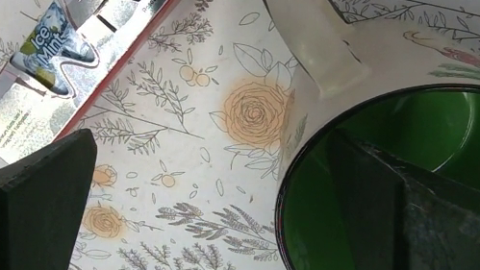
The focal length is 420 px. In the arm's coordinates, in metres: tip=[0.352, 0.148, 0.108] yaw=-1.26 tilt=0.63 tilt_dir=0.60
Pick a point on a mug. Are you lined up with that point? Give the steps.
Mug: pixel (465, 129)
Spot straight below the gripper: (247, 71)
Error right in the picture ≈ 0.118 m
Error up in the picture ≈ -0.025 m
Picture right, in the arm's axes = (cos(yaw), sin(yaw)) = (cos(-1.26), sin(-1.26)) = (0.306, -0.952)
Picture up, in the arm's axes = (-sin(yaw), cos(yaw)) = (0.952, 0.306)
Move = error right × picture right + error up × picture up = 0.118 × (0.306, -0.952) + (-0.025) × (0.952, 0.306) = (0.012, -0.120) m
New position = tip + move = (0.352, 0.148) + (0.012, -0.120) = (0.364, 0.028) m
Length of the move = √(0.012² + (-0.120)²) = 0.121 m
Lined up (within 0.02 m)? 0.121 ≥ 0.02, so no
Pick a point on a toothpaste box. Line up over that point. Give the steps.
Toothpaste box: pixel (100, 14)
Spot straight below the gripper: (247, 71)
Error right in the picture ≈ -0.066 m
Error up in the picture ≈ 0.038 m
Picture right, in the arm's axes = (cos(yaw), sin(yaw)) = (cos(-1.26), sin(-1.26)) = (0.306, -0.952)
Picture up, in the arm's axes = (-sin(yaw), cos(yaw)) = (0.952, 0.306)
Move = error right × picture right + error up × picture up = -0.066 × (0.306, -0.952) + 0.038 × (0.952, 0.306) = (0.016, 0.074) m
New position = tip + move = (0.352, 0.148) + (0.016, 0.074) = (0.368, 0.222) m
Length of the move = √(0.016² + 0.074²) = 0.076 m
Already lined up (within 0.02 m)? 0.076 ≥ 0.02, so no
